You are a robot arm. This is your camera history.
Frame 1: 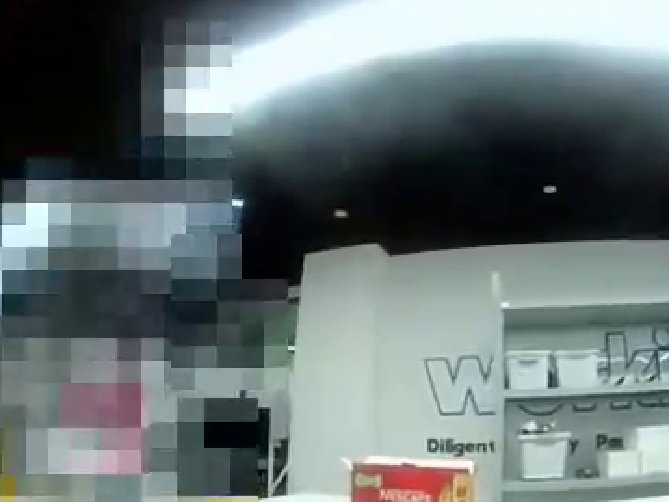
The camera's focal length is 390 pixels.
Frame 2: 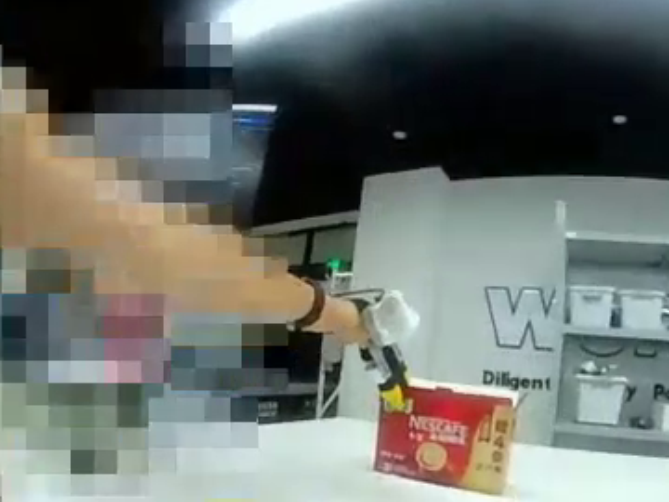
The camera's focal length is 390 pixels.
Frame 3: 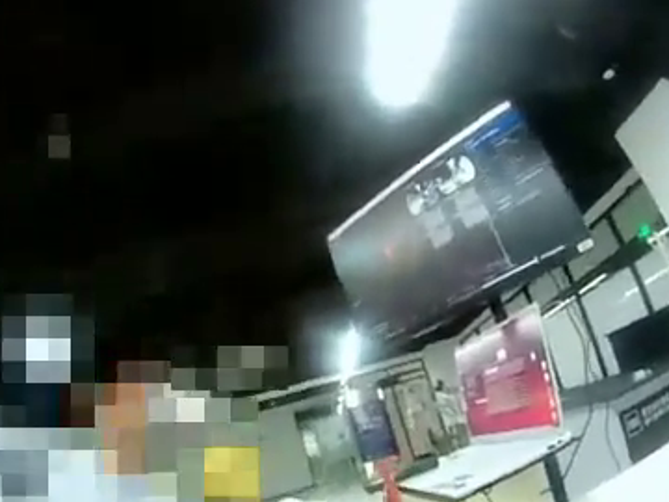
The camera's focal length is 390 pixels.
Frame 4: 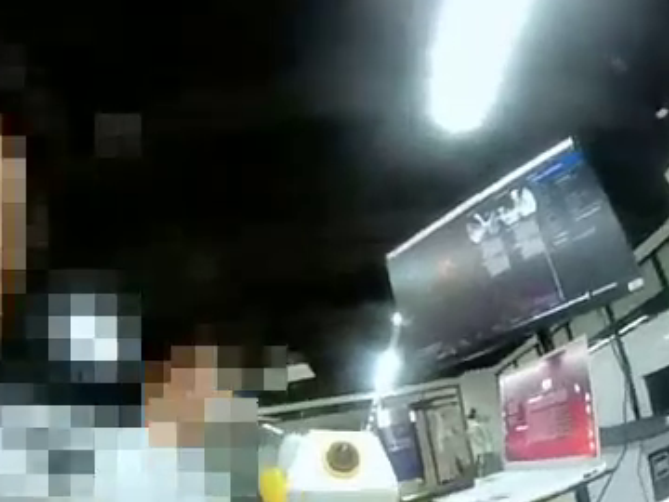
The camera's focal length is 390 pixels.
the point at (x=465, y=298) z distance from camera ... 2.8 feet
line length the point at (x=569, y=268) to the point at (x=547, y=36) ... 5.5 feet
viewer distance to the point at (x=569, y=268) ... 2.2 feet
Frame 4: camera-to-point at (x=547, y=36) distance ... 5.4 feet
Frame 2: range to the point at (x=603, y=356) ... 7.2 feet
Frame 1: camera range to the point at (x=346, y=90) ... 7.1 feet
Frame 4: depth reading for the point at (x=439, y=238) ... 3.1 feet
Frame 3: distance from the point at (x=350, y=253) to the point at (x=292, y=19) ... 4.5 feet
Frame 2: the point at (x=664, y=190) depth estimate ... 7.5 feet
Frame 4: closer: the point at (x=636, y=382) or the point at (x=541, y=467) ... the point at (x=541, y=467)
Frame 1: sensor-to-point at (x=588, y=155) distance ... 7.3 feet
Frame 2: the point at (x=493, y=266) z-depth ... 9.4 feet
